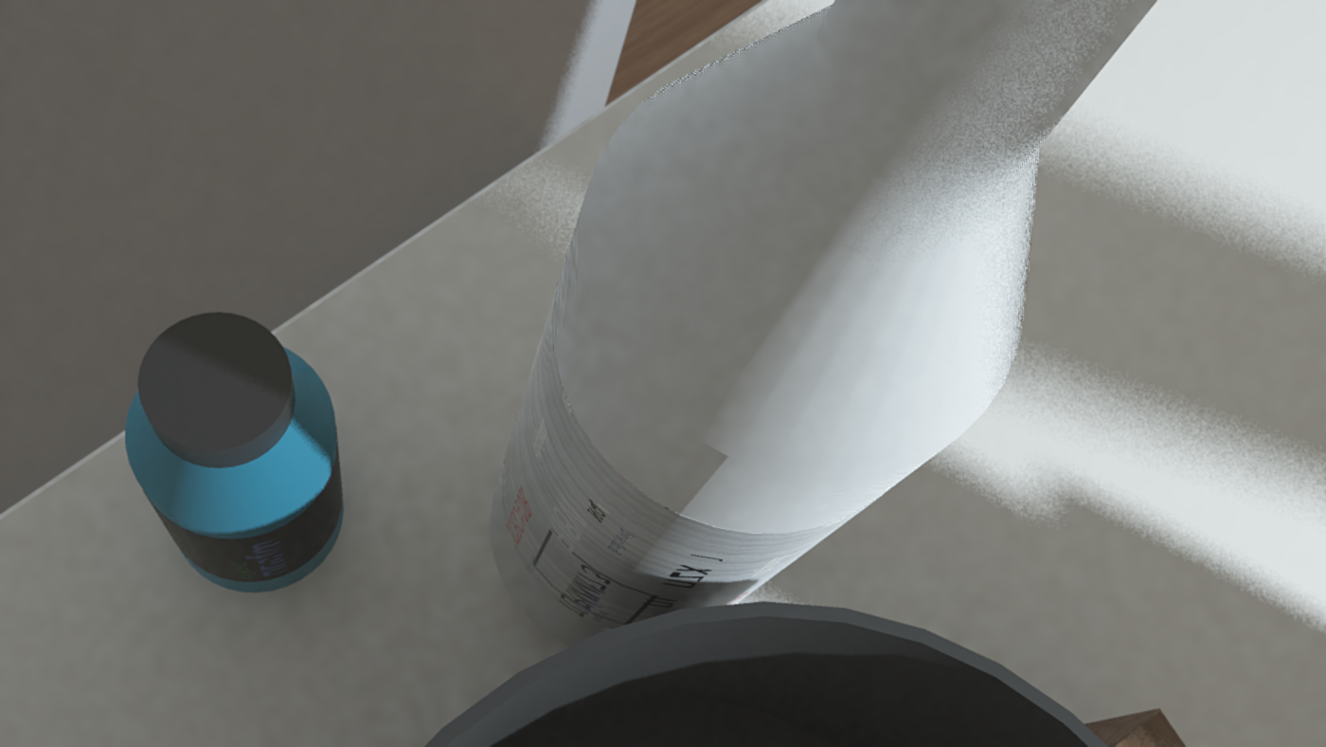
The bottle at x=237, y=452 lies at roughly 27.1 cm from the camera.
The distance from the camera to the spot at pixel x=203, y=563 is 33.6 cm.
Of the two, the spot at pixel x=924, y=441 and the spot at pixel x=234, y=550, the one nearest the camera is the spot at pixel x=924, y=441.
